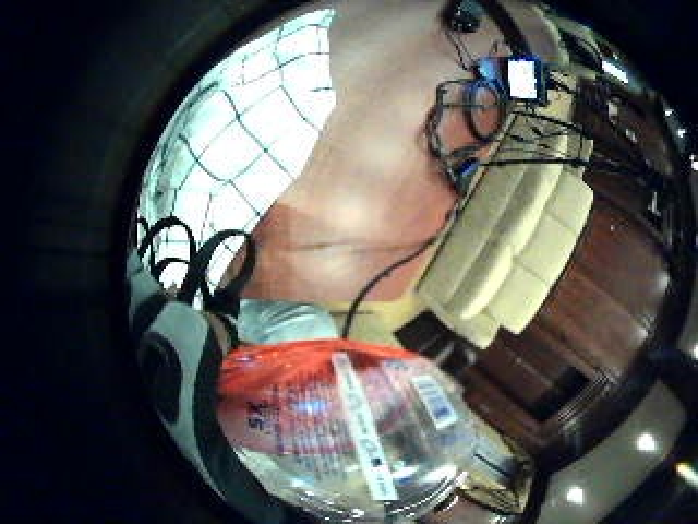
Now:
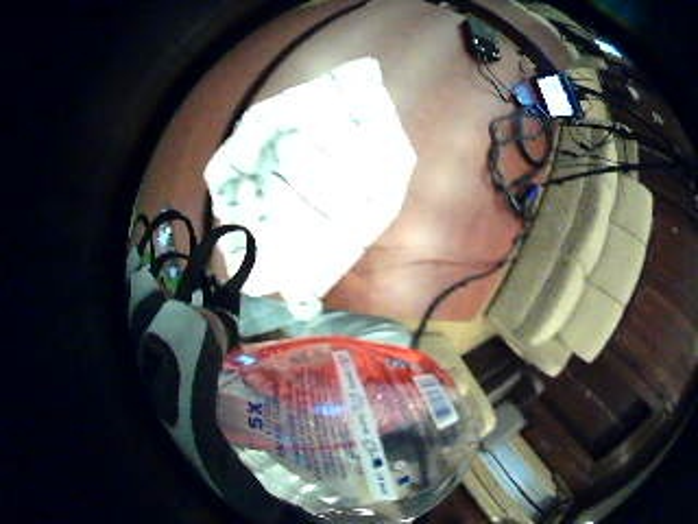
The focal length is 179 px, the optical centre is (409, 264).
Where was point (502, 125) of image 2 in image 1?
[453, 88]
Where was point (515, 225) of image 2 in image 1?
[449, 199]
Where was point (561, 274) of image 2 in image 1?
[491, 253]
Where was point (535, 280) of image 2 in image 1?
[465, 257]
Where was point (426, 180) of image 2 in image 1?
[349, 135]
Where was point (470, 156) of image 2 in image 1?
[407, 115]
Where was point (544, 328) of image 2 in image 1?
[473, 303]
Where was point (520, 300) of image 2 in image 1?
[449, 276]
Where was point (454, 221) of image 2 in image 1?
[378, 186]
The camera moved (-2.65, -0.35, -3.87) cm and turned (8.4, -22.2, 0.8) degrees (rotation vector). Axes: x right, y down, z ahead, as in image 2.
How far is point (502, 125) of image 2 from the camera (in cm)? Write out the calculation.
Match in image 1: (453, 88)
Lens distortion: too large to triangulate
Depth ≈ 24.2 cm
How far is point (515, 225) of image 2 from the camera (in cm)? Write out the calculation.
Match in image 1: (449, 199)
Lens distortion: too large to triangulate
Depth ≈ 34.5 cm
